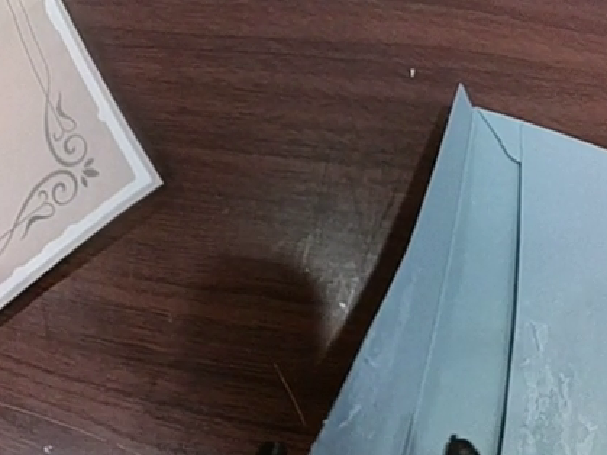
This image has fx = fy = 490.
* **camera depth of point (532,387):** 131 mm
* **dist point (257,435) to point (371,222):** 68 mm
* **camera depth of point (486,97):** 146 mm
